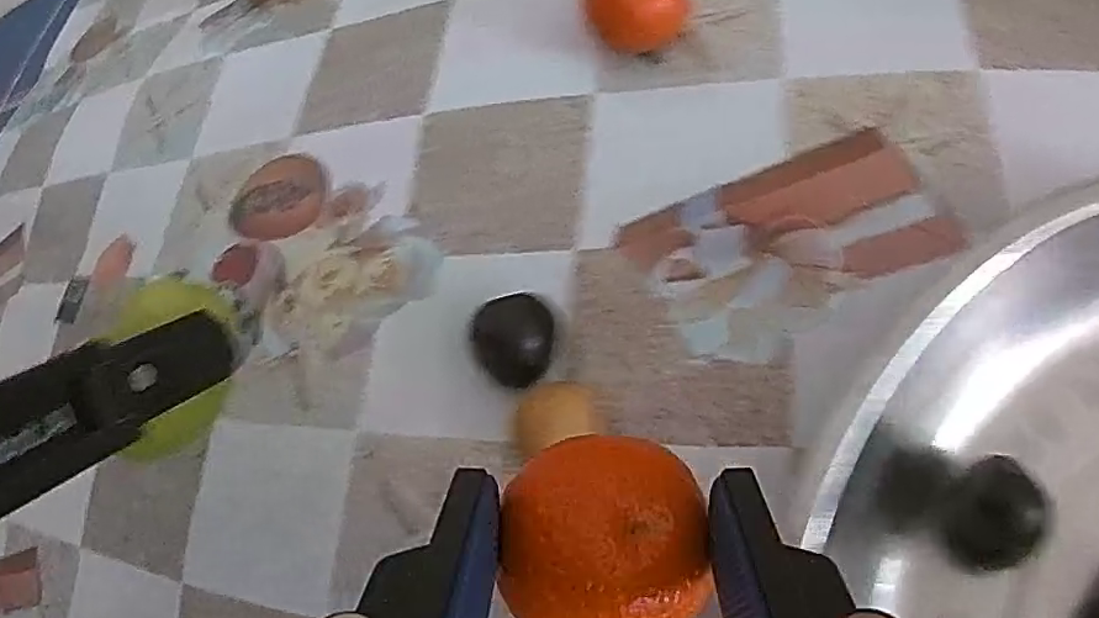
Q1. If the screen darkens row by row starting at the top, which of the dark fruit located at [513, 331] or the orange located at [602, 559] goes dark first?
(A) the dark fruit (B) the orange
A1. A

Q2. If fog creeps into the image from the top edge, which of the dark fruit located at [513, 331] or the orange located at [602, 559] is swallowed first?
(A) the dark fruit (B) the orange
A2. A

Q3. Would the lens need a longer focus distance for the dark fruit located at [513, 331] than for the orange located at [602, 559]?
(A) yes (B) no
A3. A

